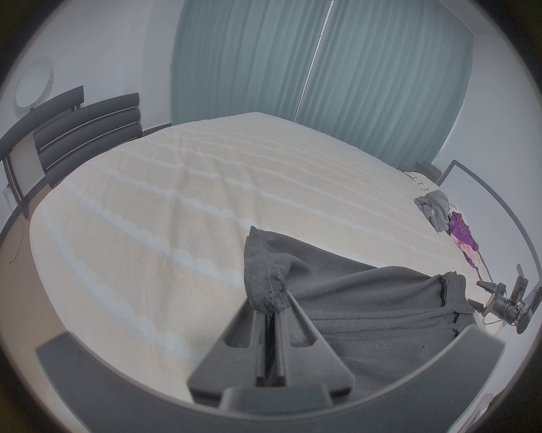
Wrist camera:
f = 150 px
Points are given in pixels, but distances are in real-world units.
1. What is the direct line distance between the point at <238, 88> and the point at <211, 172>?
61.1 inches
2. what's the gap in depth from the point at <211, 172> to the point at <238, 88>
36.4 inches
3. Under 20 inches from the camera, the point at <342, 145>?
No
4. For this photo, is the point at <212, 101> or the point at <392, 229> closer to the camera?
The point at <392, 229>
5. As seen in the photo, which lies farther from the camera: the point at <260, 96> or the point at <322, 176>?
The point at <260, 96>
